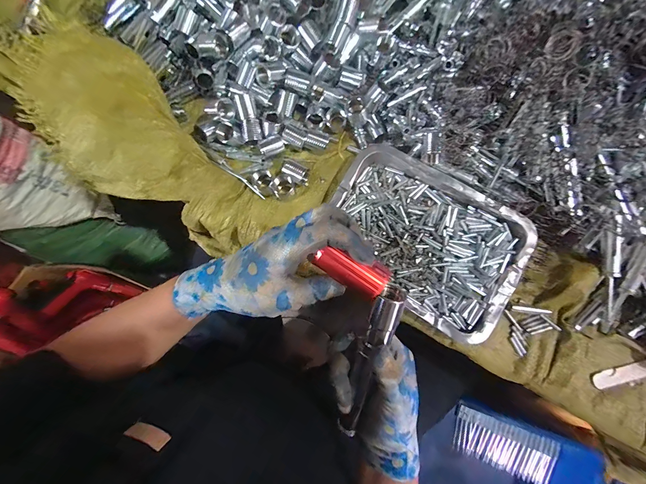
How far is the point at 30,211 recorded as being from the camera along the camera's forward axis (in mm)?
550

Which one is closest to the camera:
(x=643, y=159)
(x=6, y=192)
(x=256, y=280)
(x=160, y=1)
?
(x=256, y=280)

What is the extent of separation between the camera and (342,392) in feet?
0.879

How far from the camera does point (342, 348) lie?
0.266 metres

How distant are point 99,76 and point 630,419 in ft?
2.513

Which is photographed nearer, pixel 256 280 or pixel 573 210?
pixel 256 280

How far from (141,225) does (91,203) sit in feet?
0.581

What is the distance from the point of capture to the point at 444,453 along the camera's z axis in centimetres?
75.0

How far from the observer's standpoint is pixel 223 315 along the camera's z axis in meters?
0.499

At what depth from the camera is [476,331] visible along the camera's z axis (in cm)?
34.6

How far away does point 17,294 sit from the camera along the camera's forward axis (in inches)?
23.25

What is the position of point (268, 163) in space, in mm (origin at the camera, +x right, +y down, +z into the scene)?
(-80, -116, 413)

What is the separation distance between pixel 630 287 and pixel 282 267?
430 millimetres

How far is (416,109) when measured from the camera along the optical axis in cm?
38.9

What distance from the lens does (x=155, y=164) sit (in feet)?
1.178

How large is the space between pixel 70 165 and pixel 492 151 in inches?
21.20

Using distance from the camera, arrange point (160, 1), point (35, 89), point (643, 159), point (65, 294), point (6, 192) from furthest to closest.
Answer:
point (65, 294), point (6, 192), point (160, 1), point (643, 159), point (35, 89)

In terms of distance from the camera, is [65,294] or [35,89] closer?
[35,89]

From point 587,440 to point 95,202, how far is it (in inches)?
48.33

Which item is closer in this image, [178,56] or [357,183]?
[357,183]

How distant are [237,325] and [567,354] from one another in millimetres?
482

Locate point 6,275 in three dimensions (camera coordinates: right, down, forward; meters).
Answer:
(-0.717, 0.076, 0.638)

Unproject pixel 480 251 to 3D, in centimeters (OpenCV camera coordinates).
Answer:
(20.7, 1.2, 37.0)
